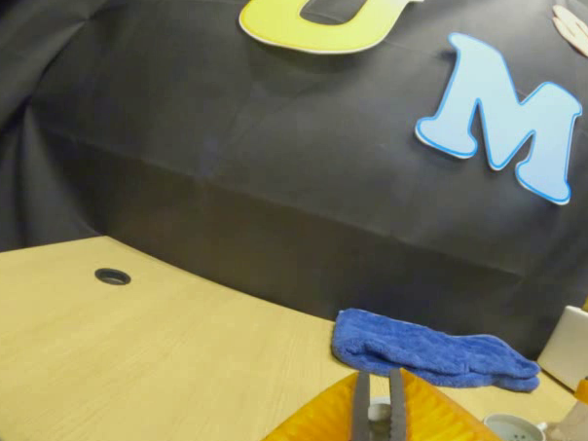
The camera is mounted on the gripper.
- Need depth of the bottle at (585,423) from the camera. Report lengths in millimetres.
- 148 millimetres
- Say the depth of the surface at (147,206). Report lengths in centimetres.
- 56.5 centimetres
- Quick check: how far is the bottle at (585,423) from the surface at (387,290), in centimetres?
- 41.2 centimetres
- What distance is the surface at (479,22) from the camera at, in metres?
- 0.502 metres
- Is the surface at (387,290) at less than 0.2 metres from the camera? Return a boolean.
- false
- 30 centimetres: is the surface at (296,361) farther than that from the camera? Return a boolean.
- true
